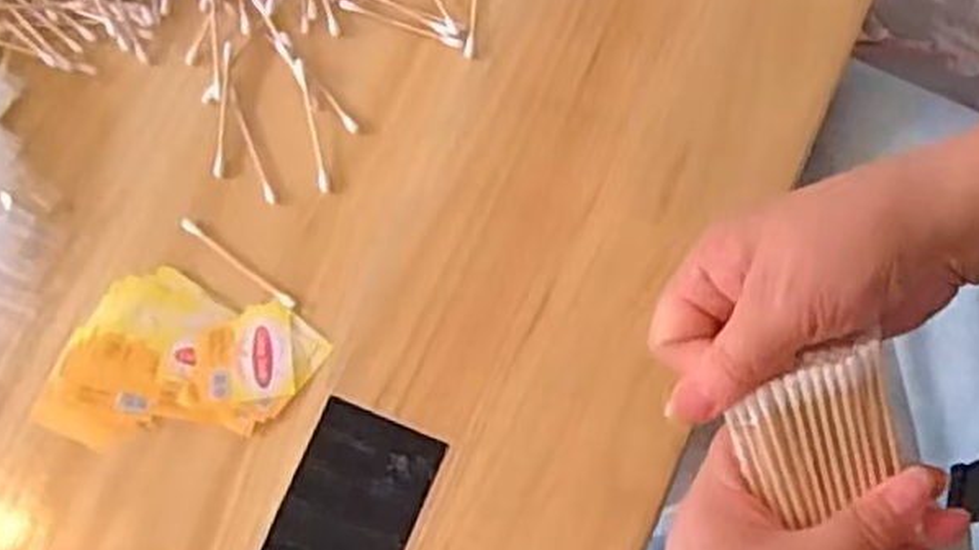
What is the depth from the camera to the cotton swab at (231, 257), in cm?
49.5
